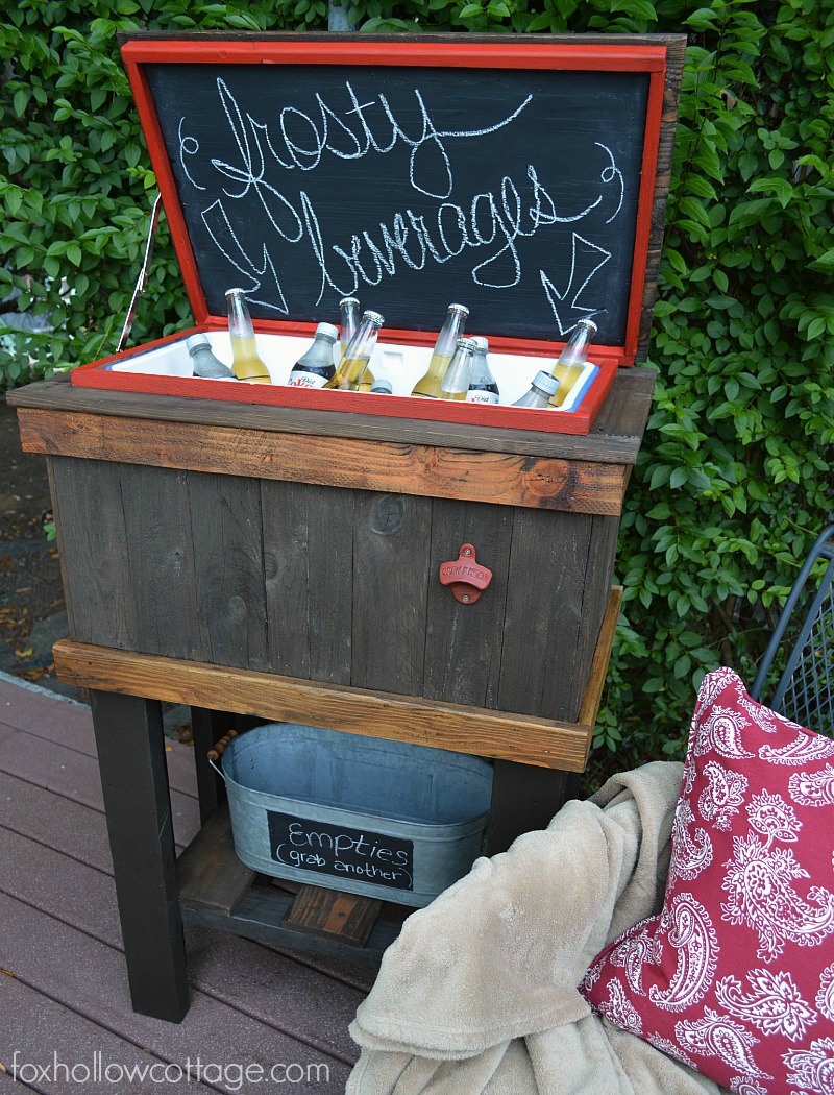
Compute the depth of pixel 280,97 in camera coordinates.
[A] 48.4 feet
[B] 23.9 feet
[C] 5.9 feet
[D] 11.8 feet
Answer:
C
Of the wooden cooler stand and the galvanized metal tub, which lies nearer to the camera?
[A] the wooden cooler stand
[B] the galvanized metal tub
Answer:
A
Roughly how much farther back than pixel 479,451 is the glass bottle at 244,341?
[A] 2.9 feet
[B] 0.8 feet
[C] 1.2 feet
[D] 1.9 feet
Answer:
C
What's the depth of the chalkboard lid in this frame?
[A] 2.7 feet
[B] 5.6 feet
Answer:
B
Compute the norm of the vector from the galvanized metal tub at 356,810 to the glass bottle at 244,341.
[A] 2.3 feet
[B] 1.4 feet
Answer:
A
